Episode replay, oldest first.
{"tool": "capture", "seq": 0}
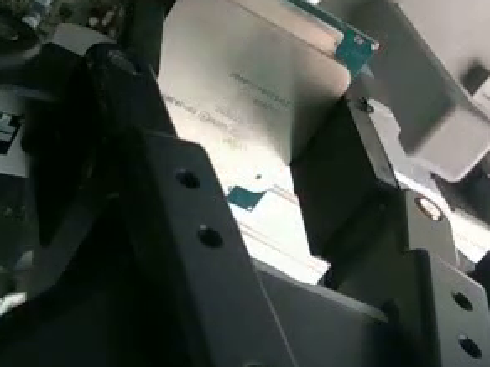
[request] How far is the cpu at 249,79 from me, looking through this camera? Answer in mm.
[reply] ~141 mm
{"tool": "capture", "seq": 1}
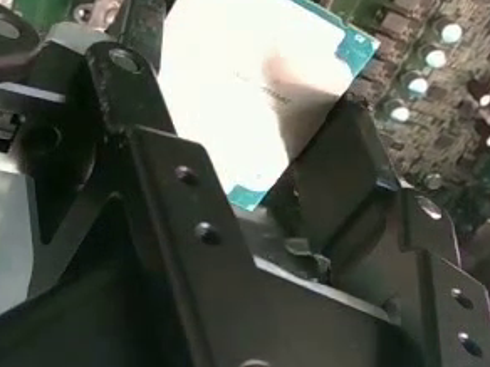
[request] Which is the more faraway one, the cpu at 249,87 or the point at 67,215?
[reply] The cpu at 249,87
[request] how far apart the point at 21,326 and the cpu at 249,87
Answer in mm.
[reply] ~87 mm
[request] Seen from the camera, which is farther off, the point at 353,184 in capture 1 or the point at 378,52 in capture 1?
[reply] The point at 378,52 in capture 1
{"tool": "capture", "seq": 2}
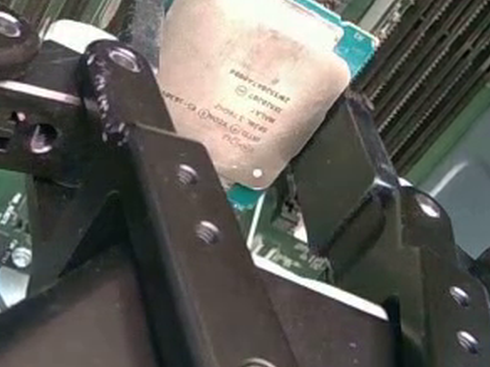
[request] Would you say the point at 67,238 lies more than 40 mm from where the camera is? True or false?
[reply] True
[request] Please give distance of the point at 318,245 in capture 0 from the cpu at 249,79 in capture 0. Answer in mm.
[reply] ~37 mm
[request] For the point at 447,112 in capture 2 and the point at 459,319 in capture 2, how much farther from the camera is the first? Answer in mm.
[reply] ~138 mm
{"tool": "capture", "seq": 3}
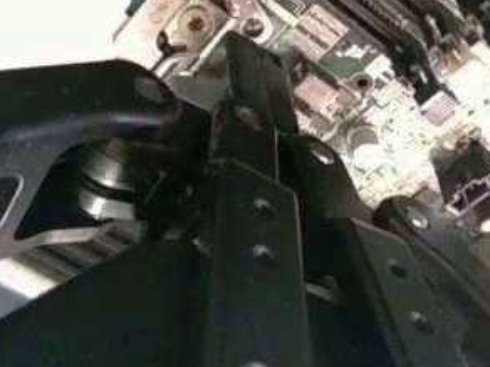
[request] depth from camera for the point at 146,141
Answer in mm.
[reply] ~109 mm
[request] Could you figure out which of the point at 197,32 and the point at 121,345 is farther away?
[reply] The point at 197,32
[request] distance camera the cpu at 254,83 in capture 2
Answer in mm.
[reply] ~141 mm
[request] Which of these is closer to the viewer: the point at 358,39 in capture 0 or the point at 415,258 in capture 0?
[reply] The point at 415,258 in capture 0
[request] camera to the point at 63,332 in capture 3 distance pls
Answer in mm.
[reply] ~69 mm
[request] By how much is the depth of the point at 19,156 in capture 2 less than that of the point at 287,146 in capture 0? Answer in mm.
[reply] 49 mm
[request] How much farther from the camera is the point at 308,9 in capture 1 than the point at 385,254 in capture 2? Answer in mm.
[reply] 23 mm
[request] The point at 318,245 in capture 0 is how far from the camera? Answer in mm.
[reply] ~135 mm
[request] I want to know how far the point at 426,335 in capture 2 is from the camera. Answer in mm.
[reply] ~88 mm
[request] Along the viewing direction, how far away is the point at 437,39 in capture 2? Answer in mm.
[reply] ~214 mm
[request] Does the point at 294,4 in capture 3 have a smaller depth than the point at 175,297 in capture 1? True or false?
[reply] False
